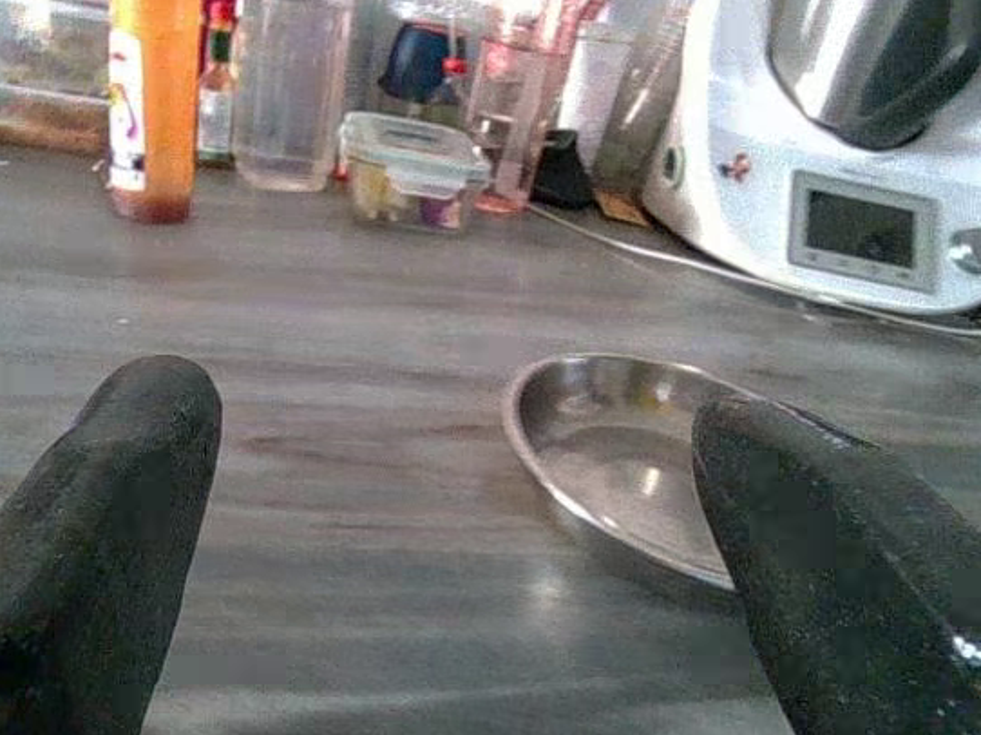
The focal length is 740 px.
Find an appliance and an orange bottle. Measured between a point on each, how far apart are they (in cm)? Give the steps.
Appliance: at (837, 113), depth ≈ 59.5 cm
Orange bottle: at (154, 87), depth ≈ 43.4 cm
Gap in the image plane ≈ 50.3 cm
Depth gap = 59.5 - 43.4 = 16.1 cm
Straight-line distance = √(gap in the image plane² + depth gap²) = √(50.3² + 16.1²) = 52.8 cm
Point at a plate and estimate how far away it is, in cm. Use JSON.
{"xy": [627, 464], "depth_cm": 30.9}
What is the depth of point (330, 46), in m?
0.564
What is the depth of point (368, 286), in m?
0.449
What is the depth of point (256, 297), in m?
0.405
